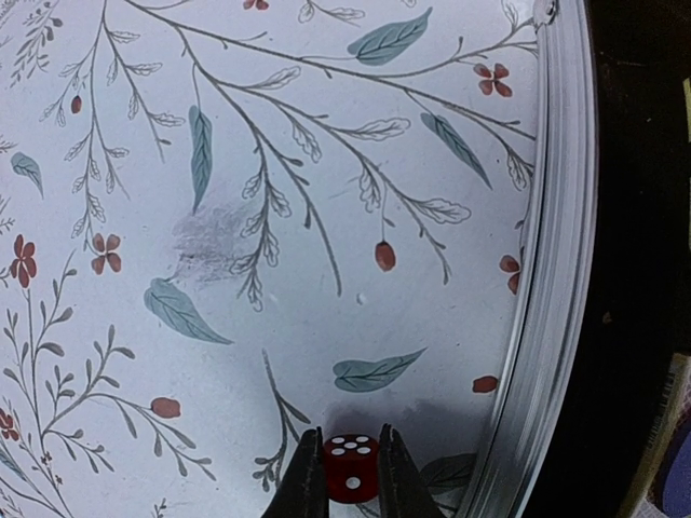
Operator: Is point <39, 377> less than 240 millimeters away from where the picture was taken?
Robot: Yes
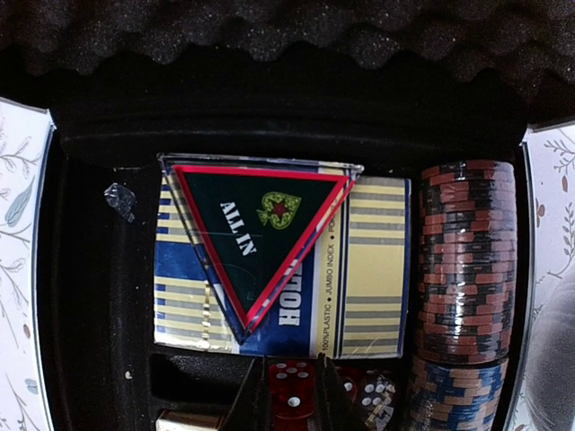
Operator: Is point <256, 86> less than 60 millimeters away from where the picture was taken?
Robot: No
